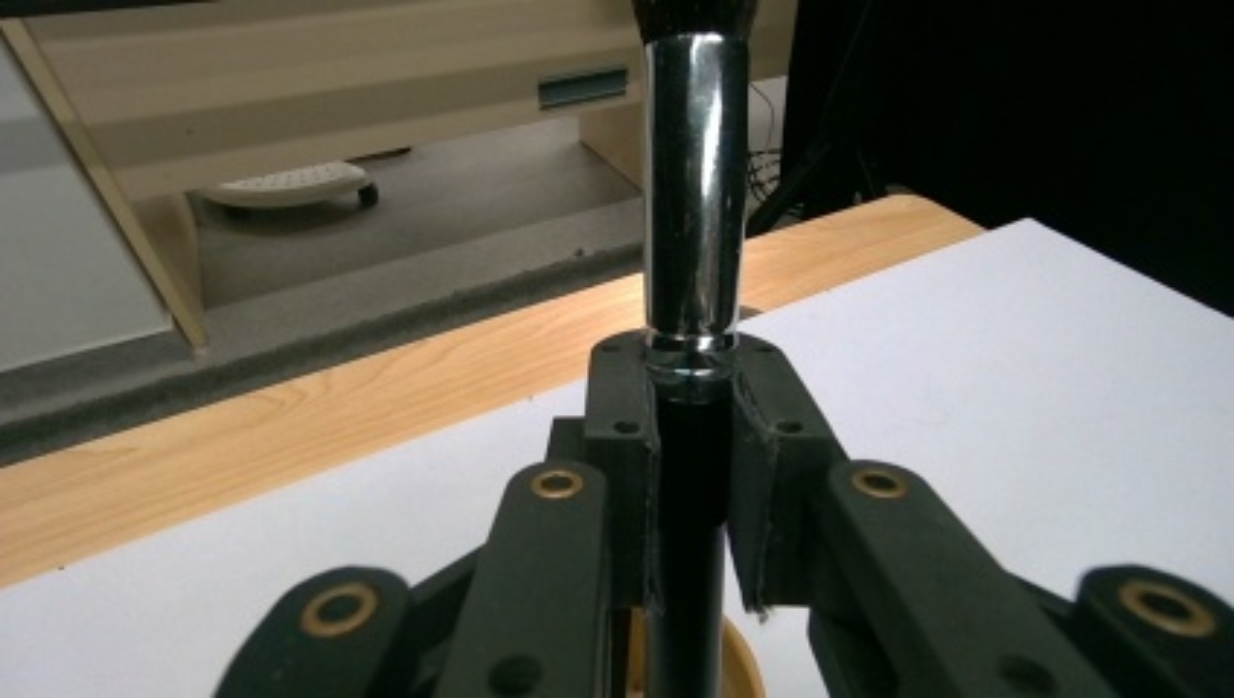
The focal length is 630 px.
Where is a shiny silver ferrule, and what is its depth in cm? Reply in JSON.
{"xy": [697, 62], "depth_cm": 8.4}
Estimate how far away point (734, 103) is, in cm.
8.6
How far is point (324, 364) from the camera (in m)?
1.253
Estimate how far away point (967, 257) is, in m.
0.425
